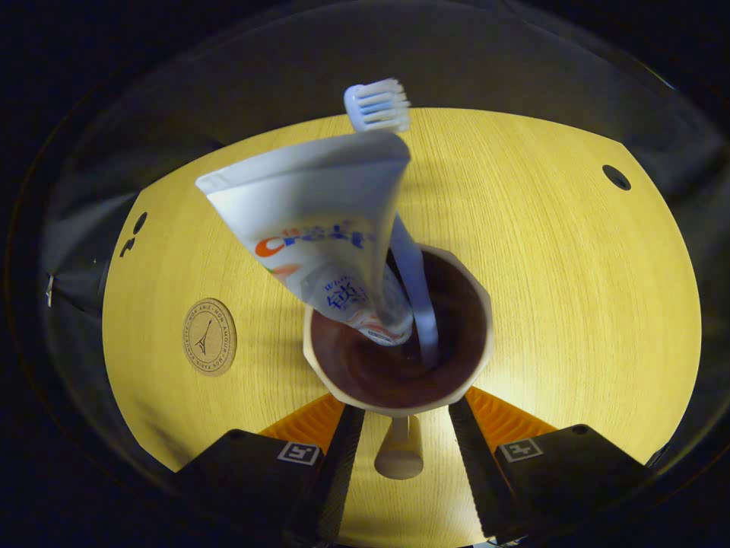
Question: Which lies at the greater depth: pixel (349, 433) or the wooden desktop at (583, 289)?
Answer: wooden desktop at (583, 289)

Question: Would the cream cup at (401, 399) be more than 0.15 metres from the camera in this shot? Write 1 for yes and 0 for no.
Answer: 0

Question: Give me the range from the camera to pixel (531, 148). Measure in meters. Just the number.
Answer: 0.220

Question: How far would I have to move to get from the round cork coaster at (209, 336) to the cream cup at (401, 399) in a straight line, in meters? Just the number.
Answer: 0.222

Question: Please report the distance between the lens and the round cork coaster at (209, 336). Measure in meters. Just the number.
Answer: 0.214

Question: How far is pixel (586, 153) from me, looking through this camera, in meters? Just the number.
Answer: 0.204

